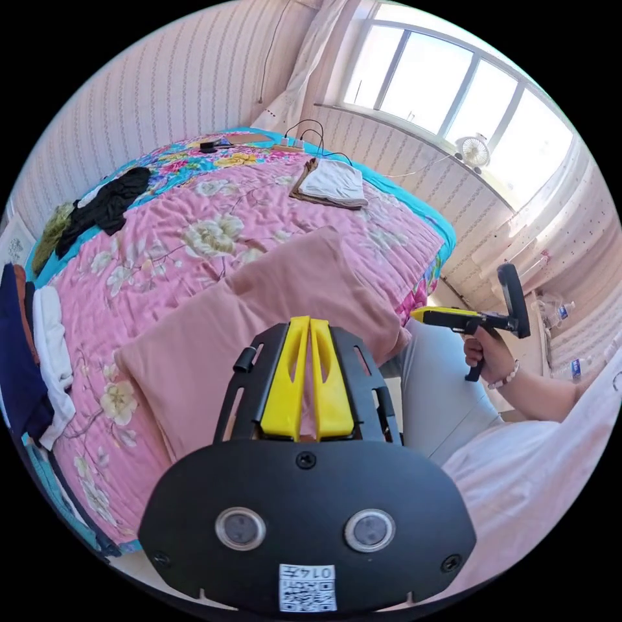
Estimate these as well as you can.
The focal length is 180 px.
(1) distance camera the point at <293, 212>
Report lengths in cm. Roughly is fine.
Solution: approx. 51 centimetres
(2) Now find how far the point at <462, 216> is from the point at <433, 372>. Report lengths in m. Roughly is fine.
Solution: approx. 1.52 metres
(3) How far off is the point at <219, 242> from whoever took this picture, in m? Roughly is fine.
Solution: approx. 0.40 metres
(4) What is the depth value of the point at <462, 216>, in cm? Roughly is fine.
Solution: approx. 106 centimetres
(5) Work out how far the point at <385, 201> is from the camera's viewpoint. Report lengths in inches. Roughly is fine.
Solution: approx. 27 inches
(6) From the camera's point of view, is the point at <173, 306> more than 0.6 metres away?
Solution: nope
